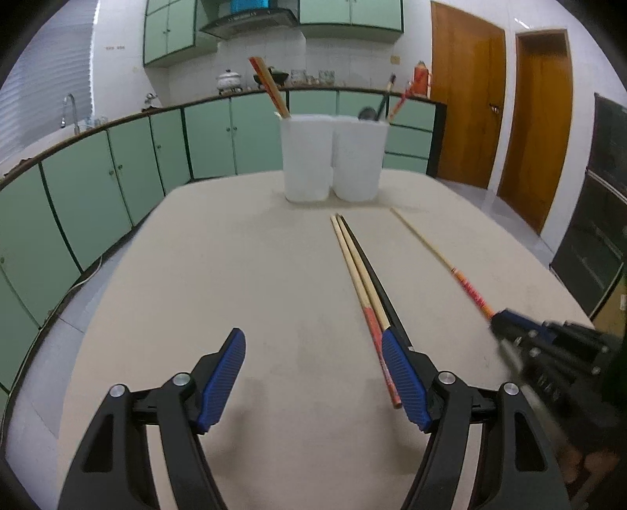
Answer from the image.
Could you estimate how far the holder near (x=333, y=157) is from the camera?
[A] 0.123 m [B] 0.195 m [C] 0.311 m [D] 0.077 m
C
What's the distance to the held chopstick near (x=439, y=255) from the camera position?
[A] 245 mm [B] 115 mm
A
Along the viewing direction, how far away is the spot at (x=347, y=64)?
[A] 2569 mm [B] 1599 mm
B
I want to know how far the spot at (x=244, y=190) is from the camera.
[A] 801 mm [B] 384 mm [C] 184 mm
B
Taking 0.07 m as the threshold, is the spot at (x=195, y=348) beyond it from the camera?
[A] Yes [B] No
A
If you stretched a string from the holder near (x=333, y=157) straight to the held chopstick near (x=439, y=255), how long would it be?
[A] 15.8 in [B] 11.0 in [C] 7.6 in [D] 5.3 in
C
